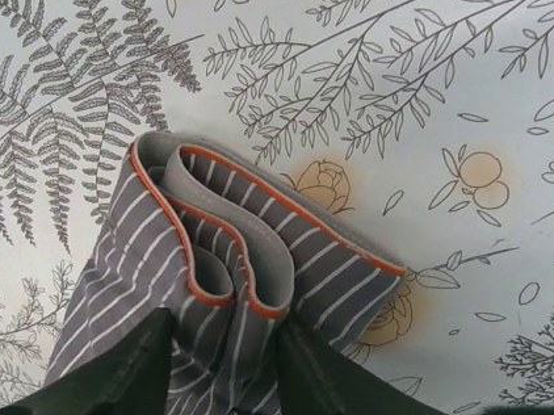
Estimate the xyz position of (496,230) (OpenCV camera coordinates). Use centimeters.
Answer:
(6.0, 0.7, 14.7)

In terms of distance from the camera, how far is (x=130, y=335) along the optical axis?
11.4 centimetres

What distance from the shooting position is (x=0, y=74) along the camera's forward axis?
187 mm

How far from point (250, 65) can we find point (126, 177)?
1.98 inches

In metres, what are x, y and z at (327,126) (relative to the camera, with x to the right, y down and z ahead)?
(0.014, -0.023, 0.155)

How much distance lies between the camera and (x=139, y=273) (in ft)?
0.518

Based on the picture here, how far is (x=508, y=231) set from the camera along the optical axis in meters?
0.146

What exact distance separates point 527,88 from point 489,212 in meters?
0.033

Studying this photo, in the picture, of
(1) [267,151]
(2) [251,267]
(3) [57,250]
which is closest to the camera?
(2) [251,267]

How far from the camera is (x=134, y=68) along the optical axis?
170mm

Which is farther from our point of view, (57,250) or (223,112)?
(57,250)

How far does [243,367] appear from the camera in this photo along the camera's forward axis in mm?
141

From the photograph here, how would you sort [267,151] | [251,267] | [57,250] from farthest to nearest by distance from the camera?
[57,250] → [267,151] → [251,267]

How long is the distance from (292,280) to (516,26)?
84mm

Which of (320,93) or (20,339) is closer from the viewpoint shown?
(320,93)

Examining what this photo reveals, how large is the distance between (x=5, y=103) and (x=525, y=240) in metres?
0.182

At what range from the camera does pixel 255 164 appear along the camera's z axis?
0.540 feet

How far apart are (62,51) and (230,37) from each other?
6.3 centimetres

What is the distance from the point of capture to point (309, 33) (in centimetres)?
15.1

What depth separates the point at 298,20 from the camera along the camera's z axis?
0.150 metres

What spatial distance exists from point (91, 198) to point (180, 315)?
7.1 cm

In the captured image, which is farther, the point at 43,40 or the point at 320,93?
the point at 43,40

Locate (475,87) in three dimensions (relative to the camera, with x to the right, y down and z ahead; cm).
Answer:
(5.1, -3.1, 14.1)
